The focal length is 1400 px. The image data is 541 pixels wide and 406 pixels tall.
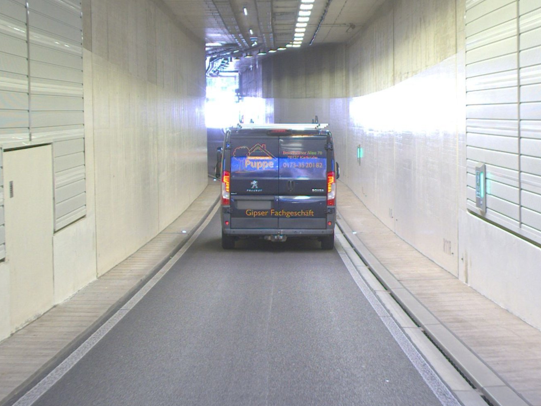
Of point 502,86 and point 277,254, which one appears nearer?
point 502,86

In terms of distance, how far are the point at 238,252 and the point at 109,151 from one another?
240 inches

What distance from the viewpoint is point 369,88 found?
4251cm

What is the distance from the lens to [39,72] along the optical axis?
45.4 feet

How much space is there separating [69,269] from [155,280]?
3.84 m

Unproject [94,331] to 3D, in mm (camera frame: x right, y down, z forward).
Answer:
(-1688, 1223, 13455)

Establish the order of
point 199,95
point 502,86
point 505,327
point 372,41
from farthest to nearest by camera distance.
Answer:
point 372,41, point 199,95, point 502,86, point 505,327

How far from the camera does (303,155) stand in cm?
2388

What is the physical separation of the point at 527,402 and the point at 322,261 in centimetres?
1367

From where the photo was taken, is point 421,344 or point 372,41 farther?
point 372,41

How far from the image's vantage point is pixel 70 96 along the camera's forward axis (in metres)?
15.7

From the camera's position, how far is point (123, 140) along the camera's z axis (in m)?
20.9

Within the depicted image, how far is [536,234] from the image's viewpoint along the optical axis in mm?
13684

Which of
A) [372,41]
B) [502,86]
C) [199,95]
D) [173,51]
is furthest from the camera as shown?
[372,41]

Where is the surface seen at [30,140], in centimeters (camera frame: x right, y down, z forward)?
(-227, -59, 1330)

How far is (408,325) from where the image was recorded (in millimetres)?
14377

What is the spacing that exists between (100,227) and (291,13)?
1637 cm

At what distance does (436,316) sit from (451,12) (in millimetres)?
7028

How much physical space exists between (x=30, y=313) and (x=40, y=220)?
105 centimetres

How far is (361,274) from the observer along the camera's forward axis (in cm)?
2061

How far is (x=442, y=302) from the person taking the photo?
1656cm

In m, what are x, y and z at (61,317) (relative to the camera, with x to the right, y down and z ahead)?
(-2.16, 1.17, 14.50)

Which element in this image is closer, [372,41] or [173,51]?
[173,51]
